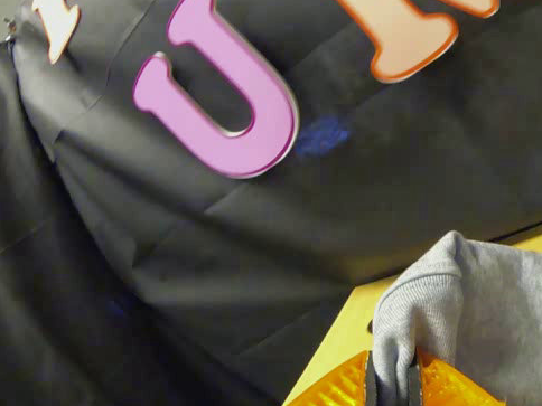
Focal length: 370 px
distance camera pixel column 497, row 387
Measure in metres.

0.117

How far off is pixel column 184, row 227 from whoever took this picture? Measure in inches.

29.8

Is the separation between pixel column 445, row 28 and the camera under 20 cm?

No.

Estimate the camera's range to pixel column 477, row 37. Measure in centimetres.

34.5

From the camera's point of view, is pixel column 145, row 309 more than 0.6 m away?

Yes.

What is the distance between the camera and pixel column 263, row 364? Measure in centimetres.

81.2

